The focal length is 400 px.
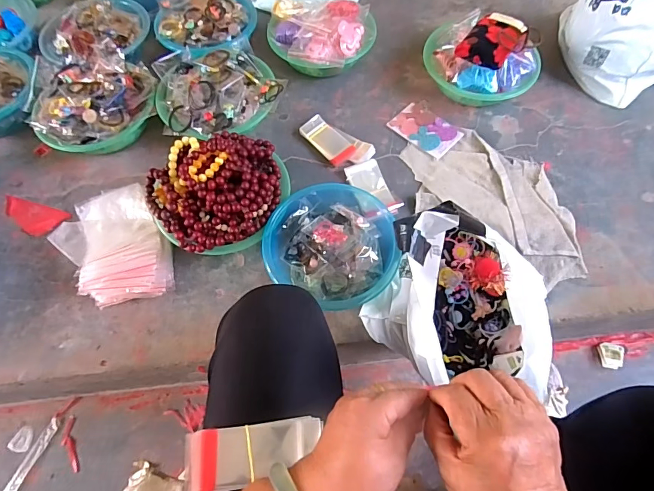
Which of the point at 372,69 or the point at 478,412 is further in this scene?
the point at 372,69

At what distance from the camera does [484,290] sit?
622 millimetres

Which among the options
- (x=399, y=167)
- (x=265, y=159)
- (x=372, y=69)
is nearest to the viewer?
(x=265, y=159)

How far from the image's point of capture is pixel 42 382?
69.4 cm

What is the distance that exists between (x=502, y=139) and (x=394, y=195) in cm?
28.5

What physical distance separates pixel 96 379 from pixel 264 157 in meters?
0.468

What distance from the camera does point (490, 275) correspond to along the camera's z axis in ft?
1.974

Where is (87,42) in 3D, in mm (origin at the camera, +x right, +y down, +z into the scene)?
(-517, -440, 879)

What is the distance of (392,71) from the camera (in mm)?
949

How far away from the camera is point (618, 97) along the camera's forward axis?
89.4 centimetres

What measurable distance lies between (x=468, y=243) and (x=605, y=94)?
1.884 ft

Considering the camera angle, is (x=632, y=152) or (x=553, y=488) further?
(x=632, y=152)

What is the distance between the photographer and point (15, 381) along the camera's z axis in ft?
2.209

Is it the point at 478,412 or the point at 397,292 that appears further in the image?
the point at 397,292

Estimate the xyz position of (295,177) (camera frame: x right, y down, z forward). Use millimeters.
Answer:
(-64, -140, 831)

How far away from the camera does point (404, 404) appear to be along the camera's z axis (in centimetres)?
30.3

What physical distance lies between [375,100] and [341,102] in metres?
0.078

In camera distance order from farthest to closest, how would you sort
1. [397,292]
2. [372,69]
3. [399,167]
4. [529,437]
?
[372,69]
[399,167]
[397,292]
[529,437]

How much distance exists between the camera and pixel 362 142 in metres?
0.838

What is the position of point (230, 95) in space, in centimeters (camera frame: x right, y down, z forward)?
(-19.2, -29.8, 80.7)

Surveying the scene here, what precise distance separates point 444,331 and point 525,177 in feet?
1.325

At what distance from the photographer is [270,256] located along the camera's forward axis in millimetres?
670

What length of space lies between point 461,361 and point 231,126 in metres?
0.600
